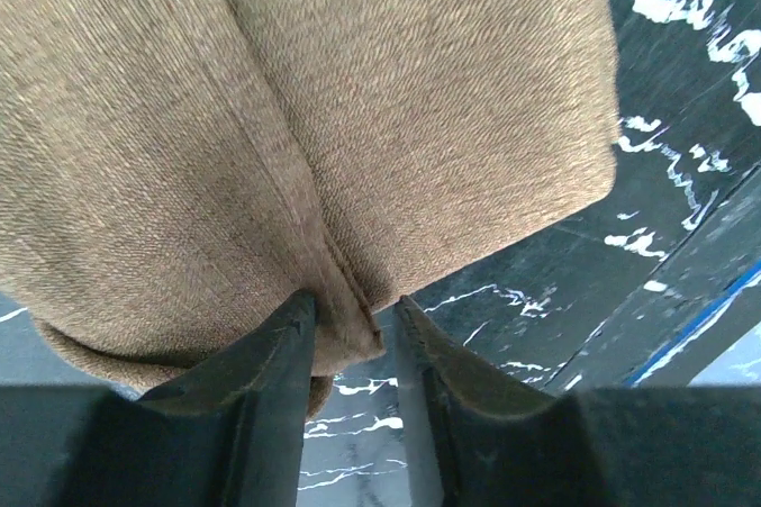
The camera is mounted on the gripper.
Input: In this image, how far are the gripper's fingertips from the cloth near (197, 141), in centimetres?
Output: 6.6cm.
